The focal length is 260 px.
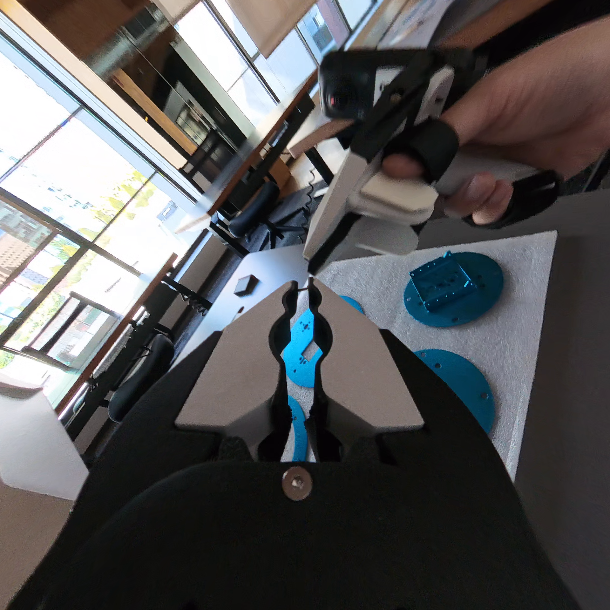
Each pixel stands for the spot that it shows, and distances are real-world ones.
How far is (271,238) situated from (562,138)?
2.153 meters

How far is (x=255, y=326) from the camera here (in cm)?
9.8

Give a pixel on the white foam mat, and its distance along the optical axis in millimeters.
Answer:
(389, 316), 258 millimeters

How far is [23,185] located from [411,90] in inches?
146.41

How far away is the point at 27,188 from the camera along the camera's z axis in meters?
2.455

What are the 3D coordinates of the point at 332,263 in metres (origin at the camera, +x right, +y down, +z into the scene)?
(0.041, -0.061, 0.377)

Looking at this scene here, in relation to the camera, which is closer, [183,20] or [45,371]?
[45,371]

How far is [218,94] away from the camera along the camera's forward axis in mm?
2846

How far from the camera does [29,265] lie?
2.492 metres

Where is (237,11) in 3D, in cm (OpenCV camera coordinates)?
(-86.7, -377.0, 328.5)

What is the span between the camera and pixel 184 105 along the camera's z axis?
261.8cm

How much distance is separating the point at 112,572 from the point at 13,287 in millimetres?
3663

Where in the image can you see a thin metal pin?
(302, 289)

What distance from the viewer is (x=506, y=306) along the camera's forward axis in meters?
0.191

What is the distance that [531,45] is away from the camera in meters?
0.377

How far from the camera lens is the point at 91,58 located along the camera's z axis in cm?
216.9

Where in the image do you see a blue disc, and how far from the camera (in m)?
(454,288), 0.223 m

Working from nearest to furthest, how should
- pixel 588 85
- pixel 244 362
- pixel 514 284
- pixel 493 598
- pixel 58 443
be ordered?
pixel 493 598, pixel 244 362, pixel 588 85, pixel 514 284, pixel 58 443

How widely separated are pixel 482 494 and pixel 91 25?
404.8 cm

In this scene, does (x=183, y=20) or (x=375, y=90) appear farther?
(x=183, y=20)
